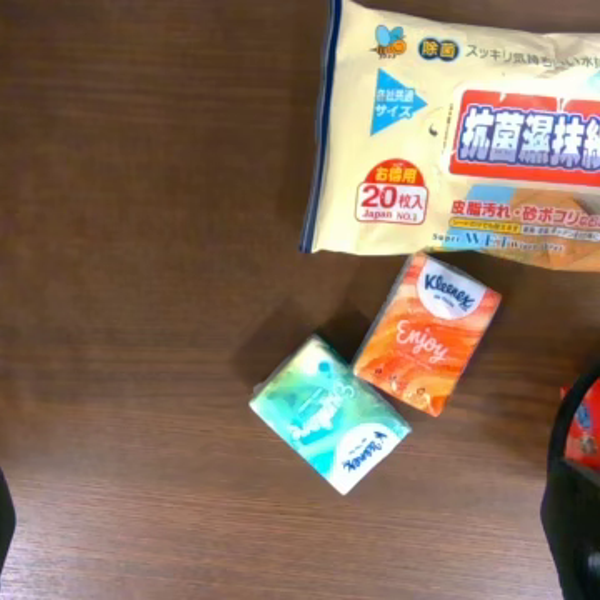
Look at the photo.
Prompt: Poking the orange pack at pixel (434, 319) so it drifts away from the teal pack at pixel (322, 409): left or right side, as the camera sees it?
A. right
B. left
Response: B

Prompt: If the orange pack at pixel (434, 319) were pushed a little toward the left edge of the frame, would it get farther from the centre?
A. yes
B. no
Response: B

